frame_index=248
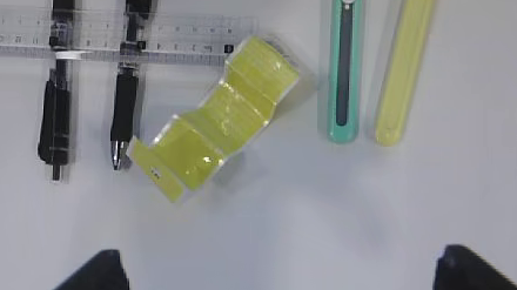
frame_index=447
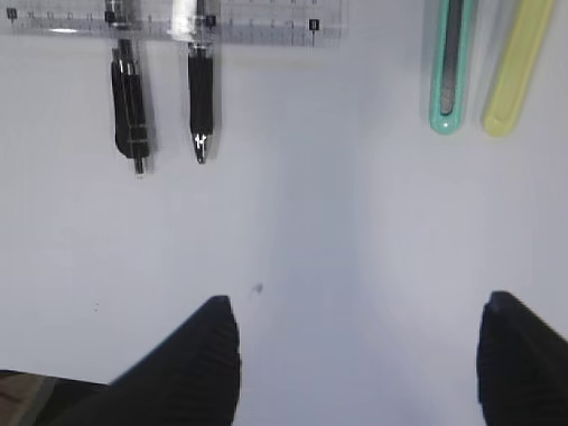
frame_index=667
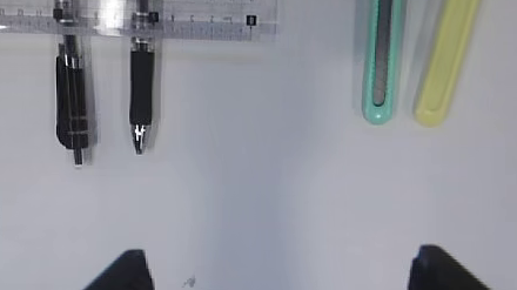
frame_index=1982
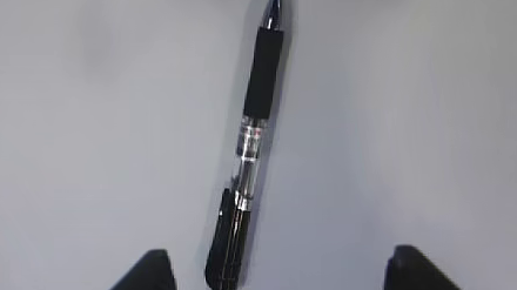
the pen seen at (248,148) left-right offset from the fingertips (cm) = 1.0 to the left
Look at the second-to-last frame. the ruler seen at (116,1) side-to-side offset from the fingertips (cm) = 7.8 to the left
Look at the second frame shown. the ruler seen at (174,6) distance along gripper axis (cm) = 19.0
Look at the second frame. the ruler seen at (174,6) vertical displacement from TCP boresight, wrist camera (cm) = 4.4 up
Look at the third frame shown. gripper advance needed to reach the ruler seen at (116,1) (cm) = 20.5
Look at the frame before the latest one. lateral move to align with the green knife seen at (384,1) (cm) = 5.7 to the right
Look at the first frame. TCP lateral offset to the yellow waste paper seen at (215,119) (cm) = 3.1 to the left
